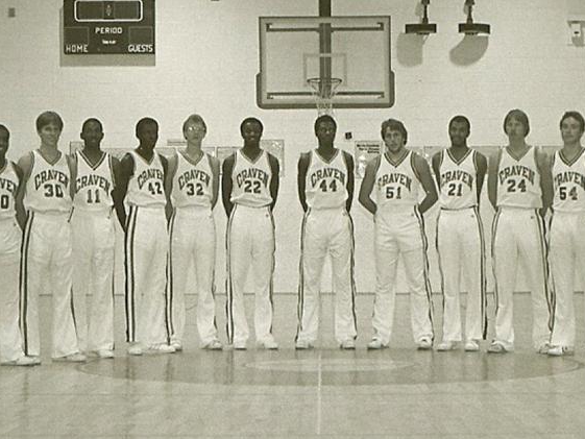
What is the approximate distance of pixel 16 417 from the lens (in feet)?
22.7

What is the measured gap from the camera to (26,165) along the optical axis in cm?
972

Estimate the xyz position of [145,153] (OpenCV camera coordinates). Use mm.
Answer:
(-1224, -548, 10411)

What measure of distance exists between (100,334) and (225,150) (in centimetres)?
959

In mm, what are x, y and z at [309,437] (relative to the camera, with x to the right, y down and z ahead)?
(82, 1070, 6109)

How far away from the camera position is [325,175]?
34.4ft

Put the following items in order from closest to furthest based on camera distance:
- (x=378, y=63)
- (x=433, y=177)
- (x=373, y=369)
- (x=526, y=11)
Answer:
1. (x=373, y=369)
2. (x=433, y=177)
3. (x=378, y=63)
4. (x=526, y=11)

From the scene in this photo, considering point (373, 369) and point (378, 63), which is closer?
point (373, 369)

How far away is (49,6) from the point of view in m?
19.5

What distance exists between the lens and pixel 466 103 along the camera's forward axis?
19.5 meters

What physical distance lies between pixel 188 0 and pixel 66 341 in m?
10.6

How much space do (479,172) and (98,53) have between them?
34.1 ft

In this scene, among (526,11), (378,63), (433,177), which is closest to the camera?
(433,177)

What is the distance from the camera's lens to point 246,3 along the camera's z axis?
63.7ft

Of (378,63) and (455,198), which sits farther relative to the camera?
(378,63)

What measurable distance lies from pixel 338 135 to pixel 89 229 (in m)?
9.68

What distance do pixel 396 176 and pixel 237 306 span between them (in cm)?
174

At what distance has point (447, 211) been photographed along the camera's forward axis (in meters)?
10.3

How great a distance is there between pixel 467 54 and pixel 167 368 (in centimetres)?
1152

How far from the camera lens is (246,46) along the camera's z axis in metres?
19.5

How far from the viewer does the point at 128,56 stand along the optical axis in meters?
19.5

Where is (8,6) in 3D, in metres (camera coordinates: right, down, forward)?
(-4.43, -3.32, 19.57)

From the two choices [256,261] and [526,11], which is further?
[526,11]
